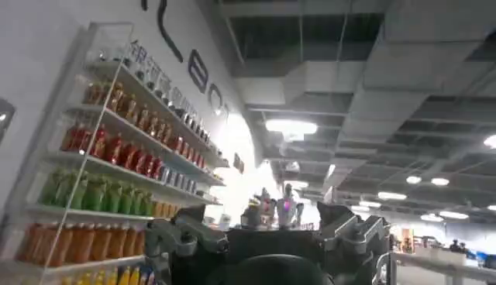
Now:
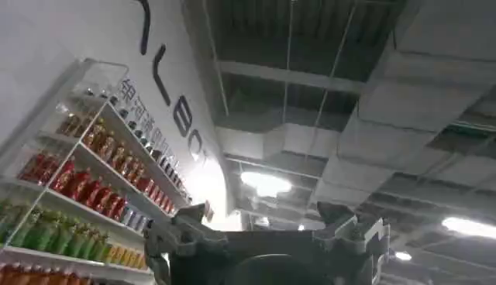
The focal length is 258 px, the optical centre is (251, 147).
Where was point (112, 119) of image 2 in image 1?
[130, 82]
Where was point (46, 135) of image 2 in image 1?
[73, 107]
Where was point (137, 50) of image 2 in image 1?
[139, 6]
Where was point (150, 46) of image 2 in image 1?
[151, 0]
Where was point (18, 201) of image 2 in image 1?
[67, 171]
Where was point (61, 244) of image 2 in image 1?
[113, 204]
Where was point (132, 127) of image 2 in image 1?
[151, 87]
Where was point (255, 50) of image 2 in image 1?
out of view
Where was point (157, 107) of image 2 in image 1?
[171, 66]
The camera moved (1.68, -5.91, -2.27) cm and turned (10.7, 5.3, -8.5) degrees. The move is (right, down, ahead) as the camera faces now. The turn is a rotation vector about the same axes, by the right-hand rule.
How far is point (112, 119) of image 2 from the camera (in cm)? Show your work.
In image 1: (130, 82)
Lens distortion: small
Corrected for the turn = (130, 82) rotated by (-10.7, -5.3, 8.5) degrees = (112, 111)
Parallax in y = 111 − 119 = -8 px, too small to triangulate
Depth ≈ 186.7 cm
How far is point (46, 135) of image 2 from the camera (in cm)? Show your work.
In image 1: (73, 107)
Lens distortion: small
Corrected for the turn = (73, 107) rotated by (-10.7, -5.3, 8.5) degrees = (45, 125)
Parallax in y = 125 − 135 = -10 px
Pixels from centre = 125 − 147 = -22 px
Depth = (focal length × move down − pixels from centre × move ahead) ÷ parallax = (258 × (-5.91) − (-22) × (-2.27)) ÷ (-10) = (-1524.78 − 49.94) ÷ (-10) = -1574.72 ÷ (-10) = 157.5 cm
